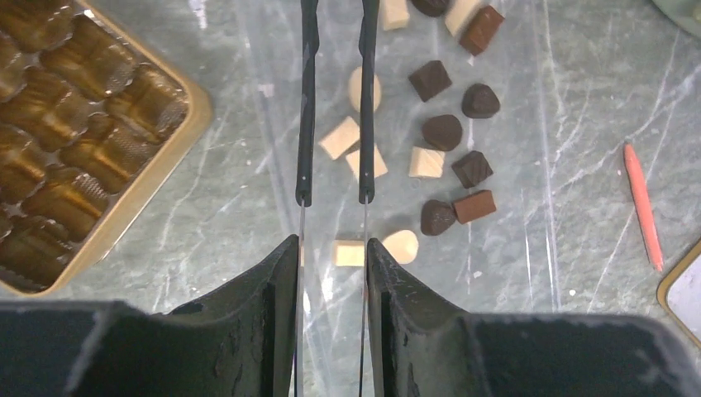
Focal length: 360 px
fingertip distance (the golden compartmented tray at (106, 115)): 22.9 centimeters
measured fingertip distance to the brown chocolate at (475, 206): 20.5 centimeters
